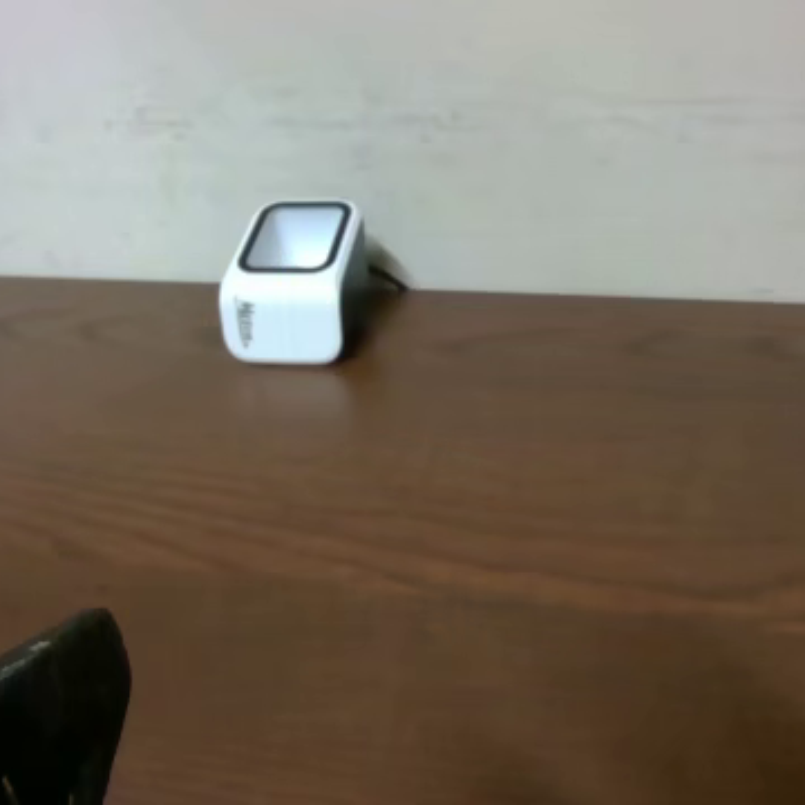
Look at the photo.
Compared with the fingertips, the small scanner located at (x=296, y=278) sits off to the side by 127 mm to the left.
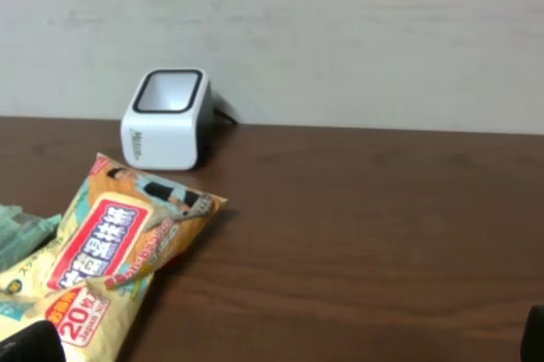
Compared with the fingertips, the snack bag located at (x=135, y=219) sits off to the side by 114 mm to the left.
